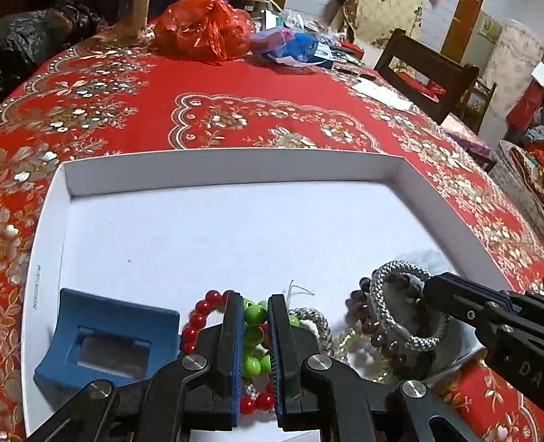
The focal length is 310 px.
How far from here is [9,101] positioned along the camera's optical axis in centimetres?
31.0

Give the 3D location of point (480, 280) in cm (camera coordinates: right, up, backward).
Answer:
(19.7, -5.3, -23.7)

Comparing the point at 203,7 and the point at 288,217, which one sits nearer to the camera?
the point at 288,217

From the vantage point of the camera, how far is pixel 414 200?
0.31m

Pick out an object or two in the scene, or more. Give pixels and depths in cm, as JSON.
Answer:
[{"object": "white tray", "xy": [207, 165], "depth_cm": 24.5}, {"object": "red tabletop", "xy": [257, 75], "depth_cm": 52.0}, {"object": "blue box", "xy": [108, 344], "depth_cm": 12.4}]

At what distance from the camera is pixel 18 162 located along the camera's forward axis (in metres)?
0.23

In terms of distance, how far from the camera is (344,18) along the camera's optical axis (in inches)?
88.38

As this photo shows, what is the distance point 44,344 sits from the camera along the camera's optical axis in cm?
11.5

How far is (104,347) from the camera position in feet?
0.40

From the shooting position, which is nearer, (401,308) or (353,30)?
(401,308)

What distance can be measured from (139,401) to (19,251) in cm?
17.9

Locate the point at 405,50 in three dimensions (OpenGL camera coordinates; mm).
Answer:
(443, 561, -831)

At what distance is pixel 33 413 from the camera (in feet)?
0.27

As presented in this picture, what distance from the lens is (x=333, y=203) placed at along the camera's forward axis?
280 mm

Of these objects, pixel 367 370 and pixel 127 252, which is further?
pixel 127 252

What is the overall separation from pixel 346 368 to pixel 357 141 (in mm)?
371

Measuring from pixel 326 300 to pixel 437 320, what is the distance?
2.98 inches

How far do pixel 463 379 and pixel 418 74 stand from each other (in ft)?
11.11
